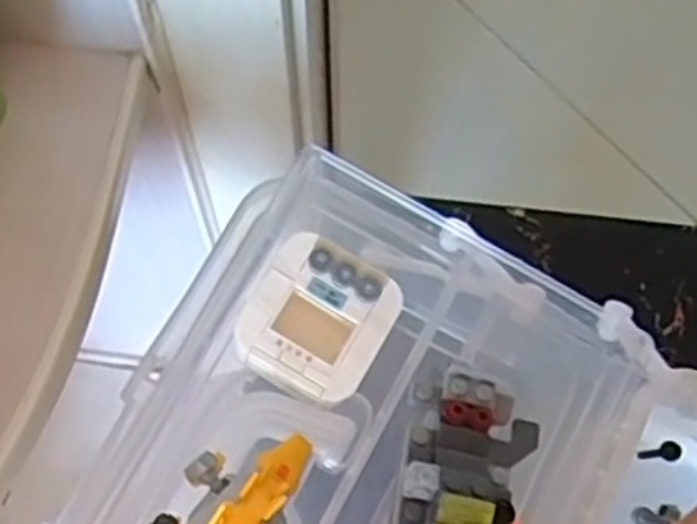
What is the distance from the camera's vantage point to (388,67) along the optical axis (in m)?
1.078

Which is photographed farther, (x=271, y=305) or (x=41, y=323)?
(x=41, y=323)

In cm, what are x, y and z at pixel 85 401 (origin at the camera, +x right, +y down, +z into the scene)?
(-23.5, 12.5, 79.5)

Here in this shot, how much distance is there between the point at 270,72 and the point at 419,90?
0.685m

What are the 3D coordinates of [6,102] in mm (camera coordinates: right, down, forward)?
(-154, -71, 405)

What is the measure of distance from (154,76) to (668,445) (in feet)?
0.902

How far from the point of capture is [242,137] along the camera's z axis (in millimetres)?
475

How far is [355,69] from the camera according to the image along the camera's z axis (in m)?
1.081

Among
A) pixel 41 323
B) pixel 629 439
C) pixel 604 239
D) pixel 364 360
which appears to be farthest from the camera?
pixel 604 239

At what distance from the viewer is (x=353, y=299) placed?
0.873ft

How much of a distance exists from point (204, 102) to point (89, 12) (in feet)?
0.247

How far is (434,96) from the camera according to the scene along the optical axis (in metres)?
1.089

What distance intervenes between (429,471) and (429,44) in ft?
2.822

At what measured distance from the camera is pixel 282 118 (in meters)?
0.455

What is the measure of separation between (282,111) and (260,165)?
0.180 ft

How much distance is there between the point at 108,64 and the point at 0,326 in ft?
0.430

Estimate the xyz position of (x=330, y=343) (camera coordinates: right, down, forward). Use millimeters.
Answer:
(-5, 24, 267)

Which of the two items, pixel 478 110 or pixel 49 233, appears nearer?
pixel 49 233

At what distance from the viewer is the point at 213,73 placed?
0.428 meters

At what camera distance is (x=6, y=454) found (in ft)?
1.112

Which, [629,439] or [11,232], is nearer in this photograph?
[629,439]

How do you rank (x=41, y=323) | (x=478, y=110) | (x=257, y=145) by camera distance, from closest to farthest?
(x=41, y=323) < (x=257, y=145) < (x=478, y=110)

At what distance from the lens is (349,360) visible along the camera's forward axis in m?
0.260
